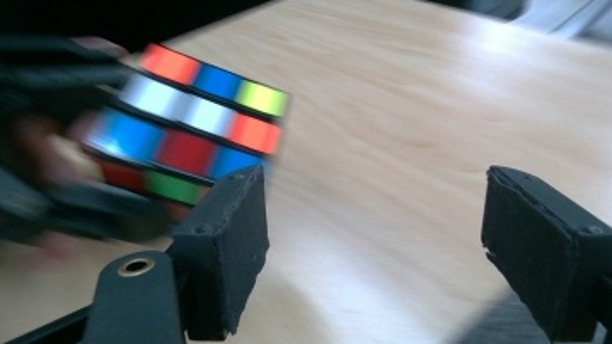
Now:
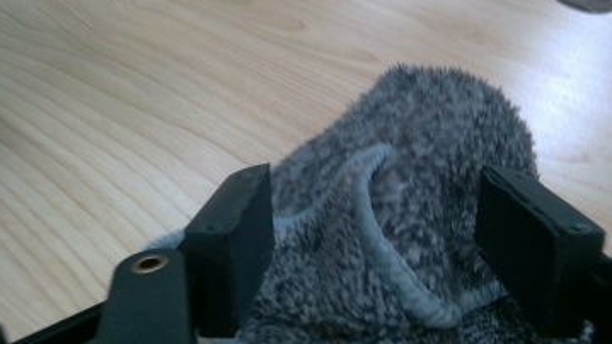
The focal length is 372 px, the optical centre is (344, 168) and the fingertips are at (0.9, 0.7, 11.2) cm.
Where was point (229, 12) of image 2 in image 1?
[417, 156]
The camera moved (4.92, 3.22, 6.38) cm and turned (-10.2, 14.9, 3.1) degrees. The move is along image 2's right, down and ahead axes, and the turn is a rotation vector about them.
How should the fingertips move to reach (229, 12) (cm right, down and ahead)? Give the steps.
Same point in image 1: (417, 156)
Lens distortion: small
With the camera's turn undone = (417, 156) rotated by (10.2, -14.9, -3.1) degrees = (317, 88)
Parallax in x = 317 − 229 = 88 px
Pixels from centre = 317 − 344 = -27 px
Depth = (focal length × move right − pixels from centre × move ahead) ÷ parallax = (372 × 4.92 − (-27) × 6.38) ÷ 88 = (1830.24 − (-172.26)) ÷ 88 = 2002.5 ÷ 88 = 22.8 cm
Right of the camera = (x − centre x) × depth ÷ focal length = (229 − 344) × 22.8 ÷ 372 = -7.0 cm
Down from the camera = (y − centre y) × depth ÷ focal length = (12 − 168) × 22.8 ÷ 372 = -9.6 cm
From the fingertips = (right, down, depth) − fingertips = (-7.0, -9.6, 22.8) − (0.9, 0.7, 11.2) = (-7.9, -10.3, 11.6) cm
Between the fingers? no
